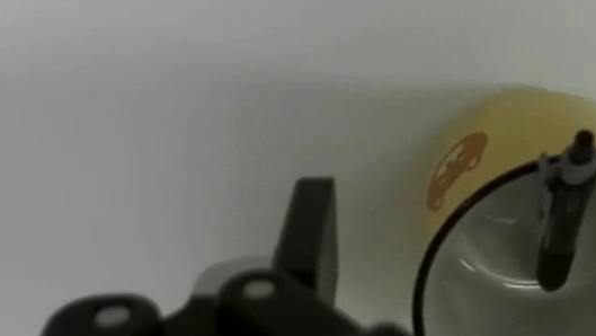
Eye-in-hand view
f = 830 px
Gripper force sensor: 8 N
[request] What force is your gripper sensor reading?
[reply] 8 N
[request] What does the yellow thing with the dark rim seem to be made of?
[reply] It looks like it's made of enamelled metal.
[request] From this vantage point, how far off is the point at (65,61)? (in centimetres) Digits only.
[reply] 30.0
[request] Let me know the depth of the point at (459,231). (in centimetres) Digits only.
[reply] 30.5
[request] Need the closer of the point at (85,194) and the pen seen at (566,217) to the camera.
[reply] pen seen at (566,217)
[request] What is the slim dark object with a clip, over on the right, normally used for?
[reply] It looks like a pen, which is normally used for writing.
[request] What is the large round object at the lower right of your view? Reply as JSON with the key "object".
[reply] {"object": "cup"}
